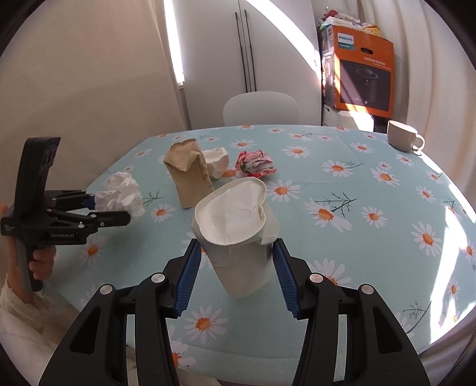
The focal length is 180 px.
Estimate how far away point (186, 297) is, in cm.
7.9
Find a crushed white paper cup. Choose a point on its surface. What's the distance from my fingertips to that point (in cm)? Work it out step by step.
Where the fingertips would meet: at (235, 248), depth ≈ 12.9 cm
Crushed white paper cup: at (235, 232), depth ≈ 10.0 cm
Ahead = object depth - fingertip depth = 10.0 - 12.9 = -2.9 cm
Right of the fingertips ≈ 0.0 cm
Down from the fingertips ≈ -1.8 cm
Distance = √(ahead² + right² + down²) = √((-2.9)² + 0.0² + (-1.8)²) = 3.4 cm
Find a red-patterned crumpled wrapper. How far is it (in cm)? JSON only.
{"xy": [256, 163], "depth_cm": 27.3}
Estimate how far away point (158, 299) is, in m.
0.064
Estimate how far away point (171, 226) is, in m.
0.234
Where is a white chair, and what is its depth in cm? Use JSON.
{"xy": [262, 108], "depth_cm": 84.4}
